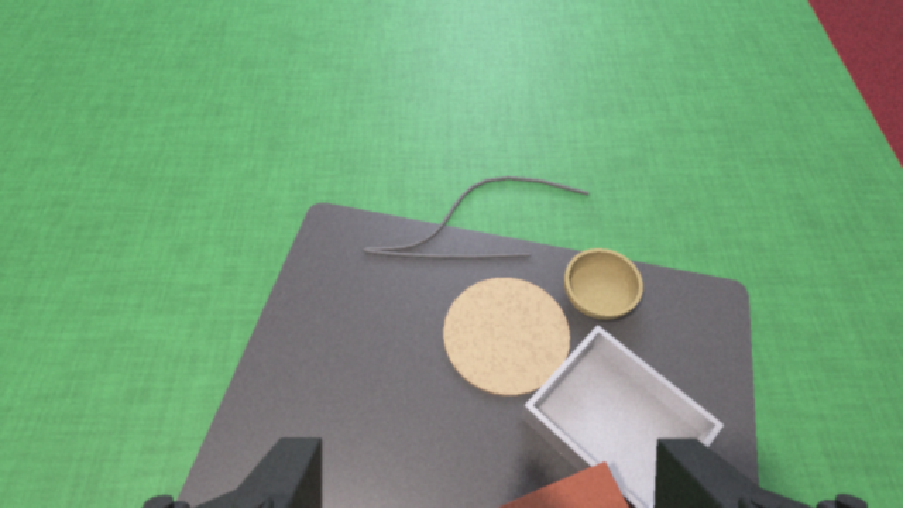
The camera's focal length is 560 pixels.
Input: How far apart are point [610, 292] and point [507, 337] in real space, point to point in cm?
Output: 9.3 cm.
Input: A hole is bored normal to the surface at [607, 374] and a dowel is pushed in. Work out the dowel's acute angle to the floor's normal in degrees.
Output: 0°.
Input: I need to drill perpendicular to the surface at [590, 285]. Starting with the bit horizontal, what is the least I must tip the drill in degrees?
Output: 90°.
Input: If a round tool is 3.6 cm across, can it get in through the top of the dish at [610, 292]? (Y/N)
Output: Y.
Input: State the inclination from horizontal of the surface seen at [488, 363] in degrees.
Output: 0°.
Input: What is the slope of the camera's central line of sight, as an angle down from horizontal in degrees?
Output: 59°.
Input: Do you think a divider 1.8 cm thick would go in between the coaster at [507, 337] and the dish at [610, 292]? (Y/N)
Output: N.
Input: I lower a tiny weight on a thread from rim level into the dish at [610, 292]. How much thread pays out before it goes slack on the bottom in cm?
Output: 1.4 cm.
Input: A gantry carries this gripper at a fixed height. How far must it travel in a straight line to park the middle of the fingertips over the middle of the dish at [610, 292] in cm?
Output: 21.8 cm.
